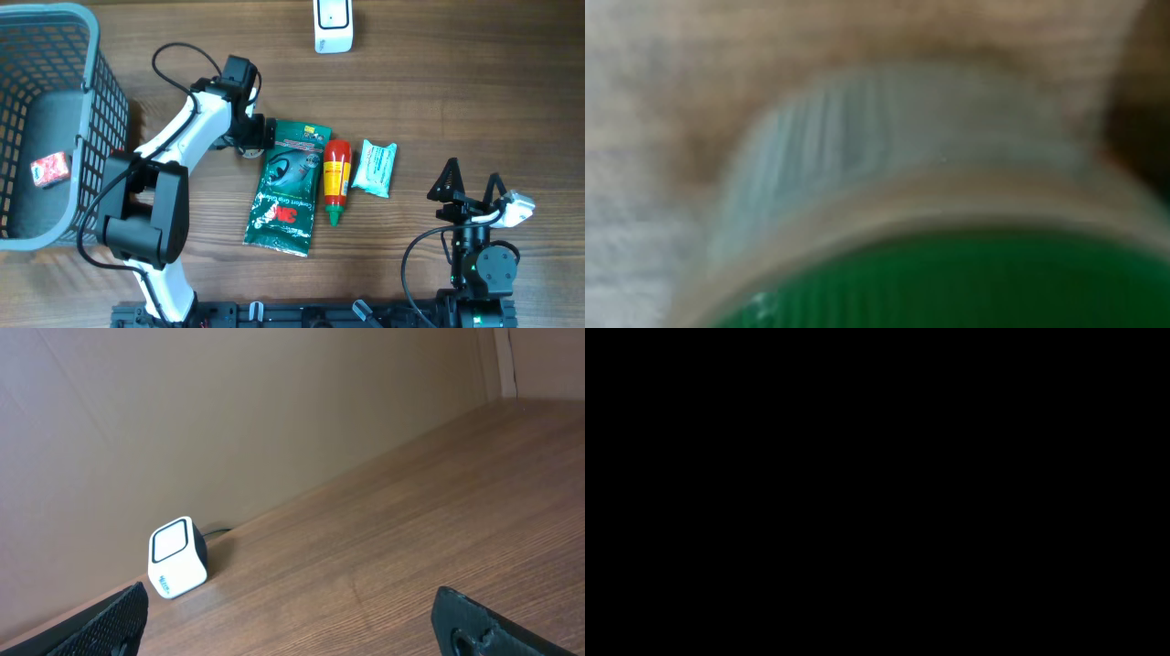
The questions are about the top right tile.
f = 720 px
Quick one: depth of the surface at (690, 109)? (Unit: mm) Maybe 118 mm.
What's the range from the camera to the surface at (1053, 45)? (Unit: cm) That's 11.5 cm.
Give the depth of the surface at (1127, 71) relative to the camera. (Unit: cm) It's about 11.7 cm away.
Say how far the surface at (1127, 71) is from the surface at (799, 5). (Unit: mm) Around 55 mm, point to point.
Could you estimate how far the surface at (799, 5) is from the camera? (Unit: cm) The depth is 11.2 cm.
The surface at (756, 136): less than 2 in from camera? nope
